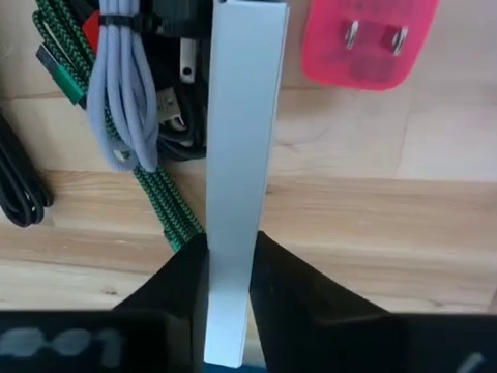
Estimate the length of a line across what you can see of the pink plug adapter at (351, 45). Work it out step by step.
True size ≈ 3.5 cm
Endpoints: (302, 45), (422, 45)
Size in the image = 422 - 302 = 120 px
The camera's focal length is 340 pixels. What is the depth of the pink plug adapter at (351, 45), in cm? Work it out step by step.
Depth = focal length * true size / size in the image = 340 * 3.5 / 120 = 9.9 cm
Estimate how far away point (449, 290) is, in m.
0.18
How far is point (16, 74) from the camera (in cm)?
18.0
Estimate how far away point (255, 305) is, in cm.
9.1
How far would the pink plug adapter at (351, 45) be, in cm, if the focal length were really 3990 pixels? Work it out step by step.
Depth = focal length * true size / size in the image = 3990 * 3.5 / 120 = 116.4 cm
